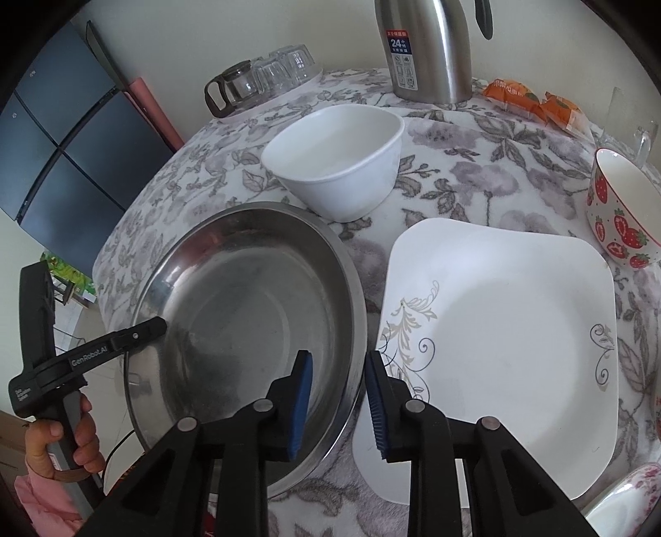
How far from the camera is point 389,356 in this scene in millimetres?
134

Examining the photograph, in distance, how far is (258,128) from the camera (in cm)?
35.8

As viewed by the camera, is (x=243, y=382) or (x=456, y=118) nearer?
(x=243, y=382)

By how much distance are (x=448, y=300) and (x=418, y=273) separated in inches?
1.06

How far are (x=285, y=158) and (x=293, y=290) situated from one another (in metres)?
0.121

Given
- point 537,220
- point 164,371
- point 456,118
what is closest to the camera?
point 537,220

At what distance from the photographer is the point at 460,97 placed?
0.814 feet

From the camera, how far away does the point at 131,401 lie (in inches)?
6.34

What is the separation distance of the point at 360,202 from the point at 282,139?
9.8 cm

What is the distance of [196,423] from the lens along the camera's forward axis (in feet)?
0.215

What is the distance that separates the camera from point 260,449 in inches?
2.45

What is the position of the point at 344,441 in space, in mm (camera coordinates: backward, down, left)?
(-136, 92, -5)

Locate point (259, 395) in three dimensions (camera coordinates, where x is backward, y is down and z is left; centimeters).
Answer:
(-16.4, 7.4, 5.4)

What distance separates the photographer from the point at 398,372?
13.3cm

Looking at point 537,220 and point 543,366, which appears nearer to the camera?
point 543,366

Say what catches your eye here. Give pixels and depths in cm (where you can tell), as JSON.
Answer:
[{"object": "steel thermos jug", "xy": [430, 50]}, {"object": "white bowl", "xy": [335, 165]}, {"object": "floral bowl", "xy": [632, 496]}, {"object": "strawberry bowl", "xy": [620, 215]}, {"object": "white square plate", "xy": [496, 331], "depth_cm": 13.3}]

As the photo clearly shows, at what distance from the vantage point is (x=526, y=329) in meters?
0.127

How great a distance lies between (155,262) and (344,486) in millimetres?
332
